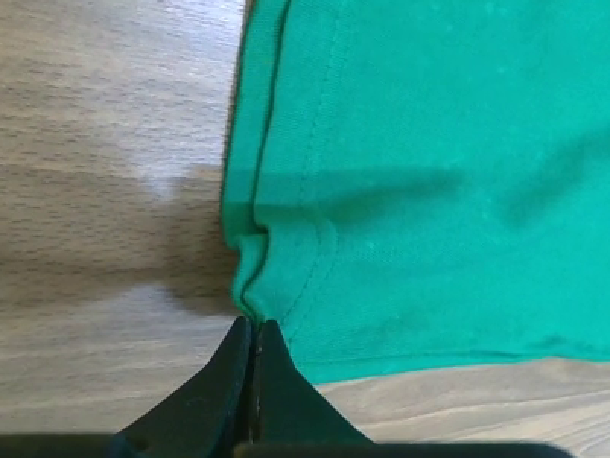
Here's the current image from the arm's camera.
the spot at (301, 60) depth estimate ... 158 mm
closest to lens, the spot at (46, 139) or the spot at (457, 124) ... the spot at (46, 139)
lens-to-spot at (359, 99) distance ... 171 mm
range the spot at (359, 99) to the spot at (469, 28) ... 41 mm
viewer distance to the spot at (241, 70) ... 151 mm
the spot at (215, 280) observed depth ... 171 mm
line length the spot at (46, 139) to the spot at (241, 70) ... 50 mm
